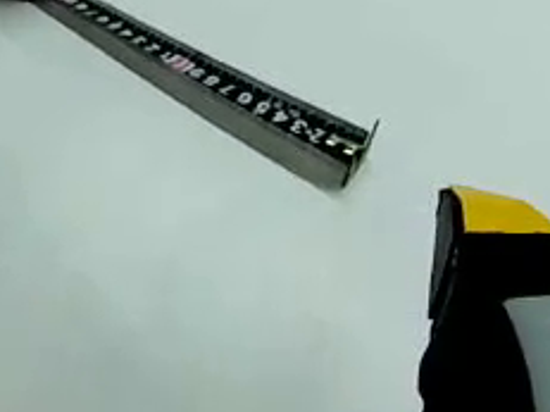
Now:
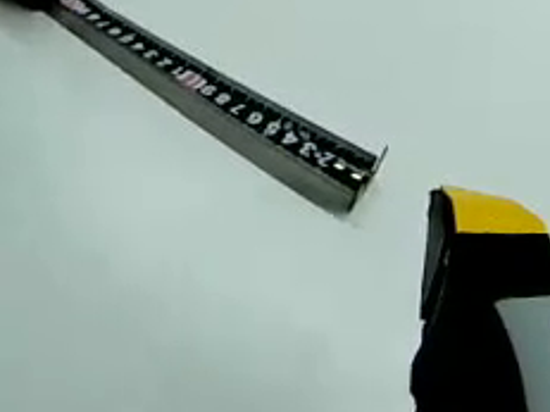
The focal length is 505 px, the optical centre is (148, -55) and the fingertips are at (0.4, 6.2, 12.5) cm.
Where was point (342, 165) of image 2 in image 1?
[334, 141]
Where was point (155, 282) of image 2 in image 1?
[145, 261]
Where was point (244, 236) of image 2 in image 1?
[235, 214]
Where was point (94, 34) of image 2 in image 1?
[81, 22]
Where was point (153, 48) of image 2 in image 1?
[141, 35]
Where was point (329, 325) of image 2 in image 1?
[325, 302]
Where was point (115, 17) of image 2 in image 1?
[102, 6]
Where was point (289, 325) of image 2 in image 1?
[284, 303]
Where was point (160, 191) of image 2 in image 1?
[149, 171]
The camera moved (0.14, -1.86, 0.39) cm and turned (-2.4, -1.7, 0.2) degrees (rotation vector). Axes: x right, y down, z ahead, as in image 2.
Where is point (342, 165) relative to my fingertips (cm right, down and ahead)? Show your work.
Match in image 1: (334, 141)
Lens distortion: too large to triangulate
Depth: about 18.9 cm
Right of the camera: about 8.3 cm
Down from the camera: about 9.4 cm
Offset = (right, down, depth) - fingertips = (8.3, 9.4, 18.9) - (0.4, 6.2, 12.5) = (7.9, 3.2, 6.4) cm
If I closed now, would that point be between the fingertips? no
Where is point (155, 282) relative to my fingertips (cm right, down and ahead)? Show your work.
Match in image 1: (145, 261)
Lens distortion: too large to triangulate
Depth: about 16.7 cm
Right of the camera: about 0.3 cm
Down from the camera: about 13.2 cm
Offset = (right, down, depth) - fingertips = (0.3, 13.2, 16.7) - (0.4, 6.2, 12.5) = (-0.1, 7.0, 4.2) cm
If I closed now, would that point be between the fingertips? no
